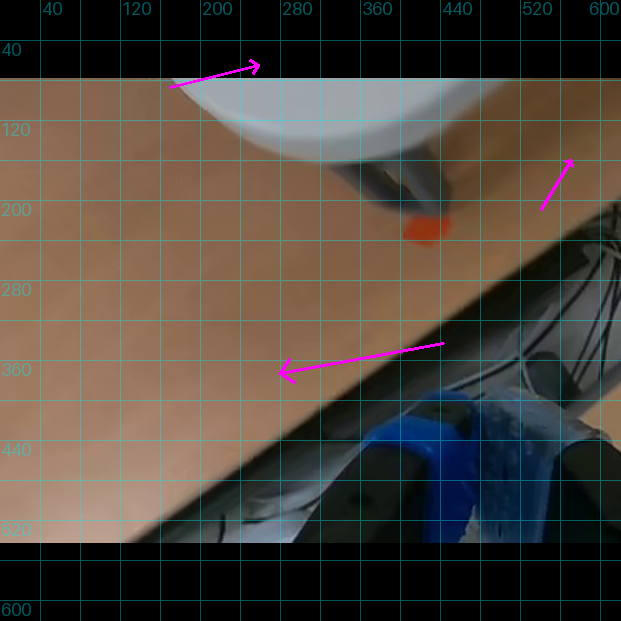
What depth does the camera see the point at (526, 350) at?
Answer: 109.9 centimetres
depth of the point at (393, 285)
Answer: 43.2 centimetres
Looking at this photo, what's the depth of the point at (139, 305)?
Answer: 48.3 centimetres
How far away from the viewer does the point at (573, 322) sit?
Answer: 108.2 centimetres
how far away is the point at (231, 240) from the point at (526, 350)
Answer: 74.4 centimetres
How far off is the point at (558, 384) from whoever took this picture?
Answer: 105.6 centimetres
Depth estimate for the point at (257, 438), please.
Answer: 45.8 centimetres
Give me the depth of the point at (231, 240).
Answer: 46.4 centimetres
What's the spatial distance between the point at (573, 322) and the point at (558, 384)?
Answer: 10.0 centimetres
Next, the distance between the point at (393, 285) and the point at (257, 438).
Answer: 12.6 centimetres
